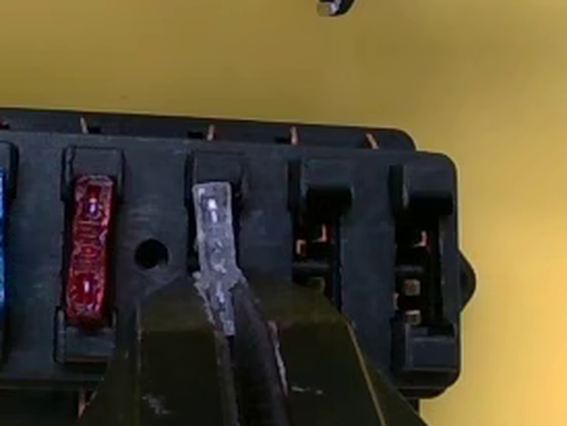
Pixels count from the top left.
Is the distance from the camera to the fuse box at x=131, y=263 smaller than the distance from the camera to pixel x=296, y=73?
yep

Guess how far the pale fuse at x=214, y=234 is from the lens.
10.7 centimeters

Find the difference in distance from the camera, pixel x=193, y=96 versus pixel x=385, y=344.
2.8 centimeters

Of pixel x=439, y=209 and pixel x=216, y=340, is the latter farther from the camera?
nope

